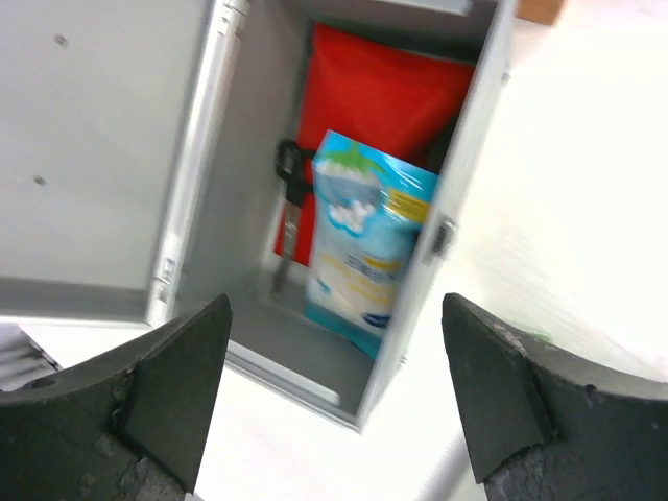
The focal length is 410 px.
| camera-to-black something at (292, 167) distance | 32.3 cm |
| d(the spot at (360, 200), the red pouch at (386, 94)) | 7.4 cm |
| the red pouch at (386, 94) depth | 26.9 cm |
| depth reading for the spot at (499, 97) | 30.0 cm |
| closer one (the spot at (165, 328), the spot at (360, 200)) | the spot at (165, 328) |
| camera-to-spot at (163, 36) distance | 26.1 cm |
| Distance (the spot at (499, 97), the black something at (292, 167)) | 16.4 cm |
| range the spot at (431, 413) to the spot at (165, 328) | 28.7 cm |
